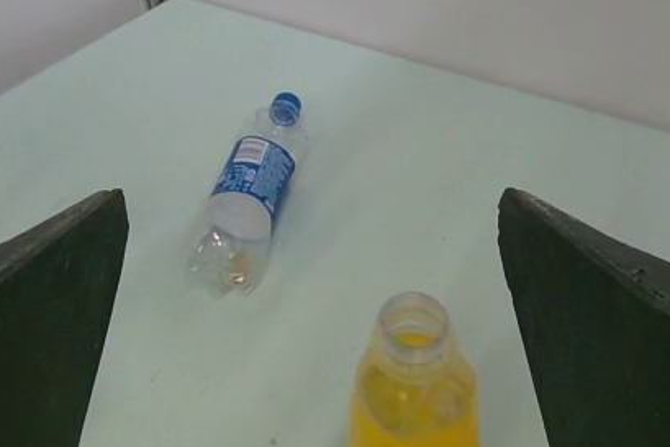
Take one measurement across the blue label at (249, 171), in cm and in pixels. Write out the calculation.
Physical span ≈ 5.8 cm
Opposite edges: (228, 161), (287, 190)
Span in pixels = √((287 - 228)² + (190 - 161)²) = 66 px
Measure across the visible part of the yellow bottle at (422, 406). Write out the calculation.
Physical span ≈ 5.1 cm
Opposite edges: (353, 406), (477, 406)
Span in pixels = 477 - 353 = 124 px
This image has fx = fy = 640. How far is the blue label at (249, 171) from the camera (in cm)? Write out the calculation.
Distance from the camera = focal length × physical span / span in pixels = 640 × 5.8 / 66 = 56.2 cm
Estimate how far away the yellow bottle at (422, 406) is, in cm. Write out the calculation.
Distance from the camera = focal length × physical span / span in pixels = 640 × 5.1 / 124 = 26.3 cm
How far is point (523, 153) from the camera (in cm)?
61.3
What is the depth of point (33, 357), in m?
0.102
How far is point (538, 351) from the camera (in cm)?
12.3
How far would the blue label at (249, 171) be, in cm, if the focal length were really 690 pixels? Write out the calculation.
Distance from the camera = focal length × physical span / span in pixels = 690 × 5.8 / 66 = 60.6 cm
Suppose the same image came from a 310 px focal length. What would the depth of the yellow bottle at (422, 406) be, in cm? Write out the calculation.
Distance from the camera = focal length × physical span / span in pixels = 310 × 5.1 / 124 = 12.8 cm
